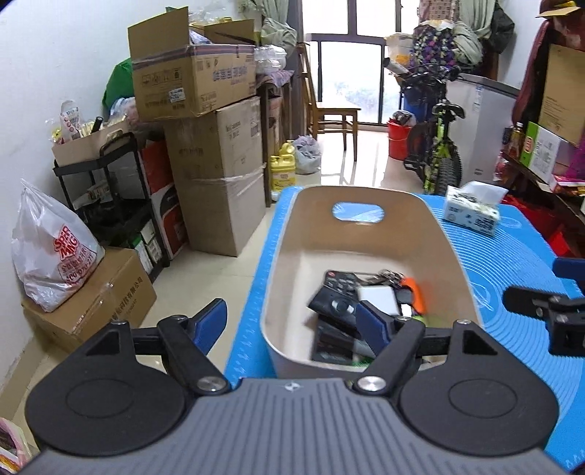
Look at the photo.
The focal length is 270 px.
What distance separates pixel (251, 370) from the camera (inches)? about 11.5 inches
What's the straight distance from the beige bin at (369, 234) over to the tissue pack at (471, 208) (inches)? about 10.5 inches
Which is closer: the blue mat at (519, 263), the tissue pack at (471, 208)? the blue mat
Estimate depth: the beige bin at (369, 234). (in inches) about 17.4 inches
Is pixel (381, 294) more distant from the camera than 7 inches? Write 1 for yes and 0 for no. 1
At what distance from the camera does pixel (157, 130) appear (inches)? about 36.9 inches
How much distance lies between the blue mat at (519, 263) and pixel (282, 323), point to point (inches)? about 19.3 inches
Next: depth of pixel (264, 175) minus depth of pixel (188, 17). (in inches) about 33.8 inches
